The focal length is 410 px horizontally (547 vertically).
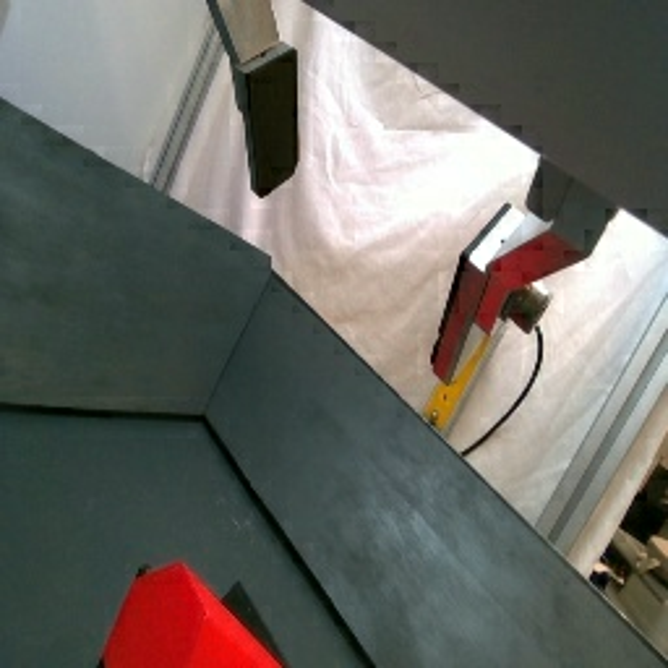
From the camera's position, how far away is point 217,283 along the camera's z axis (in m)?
0.559

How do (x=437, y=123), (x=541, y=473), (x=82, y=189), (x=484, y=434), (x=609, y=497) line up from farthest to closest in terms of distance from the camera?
(x=437, y=123), (x=484, y=434), (x=541, y=473), (x=609, y=497), (x=82, y=189)

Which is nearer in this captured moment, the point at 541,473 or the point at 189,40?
the point at 541,473

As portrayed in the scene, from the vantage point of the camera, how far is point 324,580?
409 millimetres

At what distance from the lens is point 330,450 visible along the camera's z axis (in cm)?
48.7

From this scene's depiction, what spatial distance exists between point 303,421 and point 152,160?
71.0cm

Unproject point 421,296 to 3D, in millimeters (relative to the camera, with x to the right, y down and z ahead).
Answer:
(142, -46, 611)

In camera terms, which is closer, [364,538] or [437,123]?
[364,538]

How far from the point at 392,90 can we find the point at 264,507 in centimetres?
57.0

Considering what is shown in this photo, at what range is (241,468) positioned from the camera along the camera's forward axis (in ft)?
1.563

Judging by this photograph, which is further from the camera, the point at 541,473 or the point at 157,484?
the point at 541,473

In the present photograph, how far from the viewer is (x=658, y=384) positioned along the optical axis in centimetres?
45.0

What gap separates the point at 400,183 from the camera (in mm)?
675

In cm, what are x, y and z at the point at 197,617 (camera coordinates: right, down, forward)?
(-4.8, 7.9, 15.2)

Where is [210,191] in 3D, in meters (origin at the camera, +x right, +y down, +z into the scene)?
(-0.250, -0.234, 0.877)

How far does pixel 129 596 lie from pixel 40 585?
14.7 cm

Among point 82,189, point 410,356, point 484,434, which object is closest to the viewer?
point 82,189

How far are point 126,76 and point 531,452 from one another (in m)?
0.943

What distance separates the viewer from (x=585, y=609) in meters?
0.396

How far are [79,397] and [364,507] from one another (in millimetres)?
301

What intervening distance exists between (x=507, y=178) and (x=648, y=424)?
0.983 feet

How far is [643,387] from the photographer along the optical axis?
1.513 ft

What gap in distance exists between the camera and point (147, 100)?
0.923 meters
